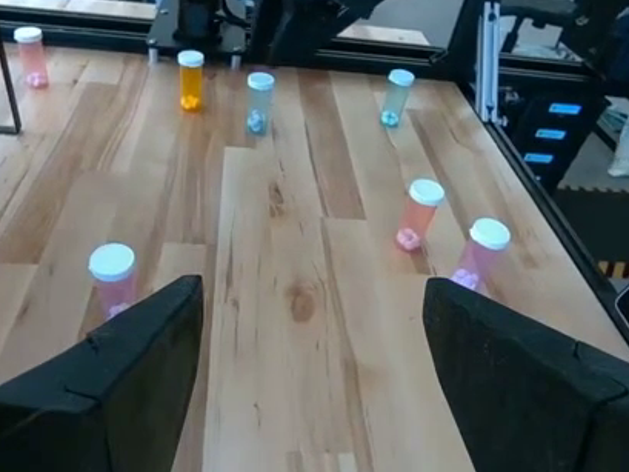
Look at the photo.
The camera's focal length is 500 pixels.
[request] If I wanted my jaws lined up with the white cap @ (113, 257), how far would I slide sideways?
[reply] 113mm left
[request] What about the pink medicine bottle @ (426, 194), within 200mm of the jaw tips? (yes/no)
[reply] no
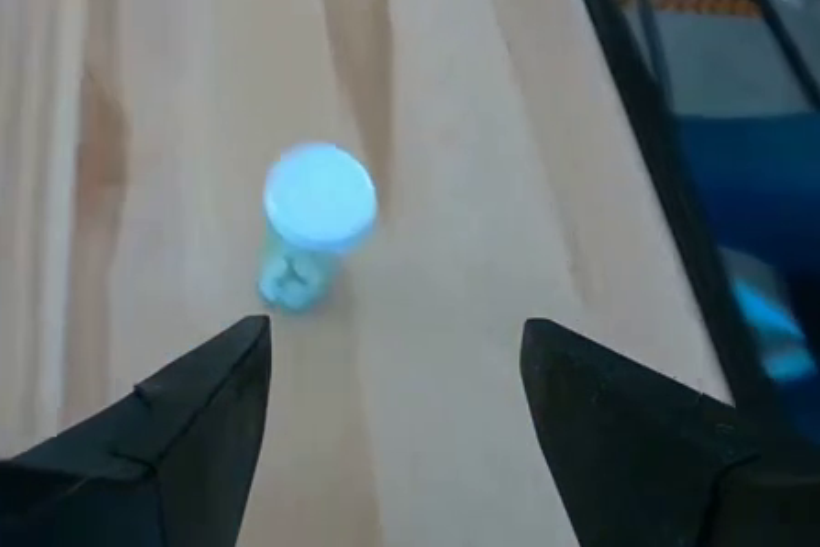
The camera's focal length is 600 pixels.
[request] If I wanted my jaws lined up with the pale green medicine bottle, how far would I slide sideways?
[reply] 19mm left
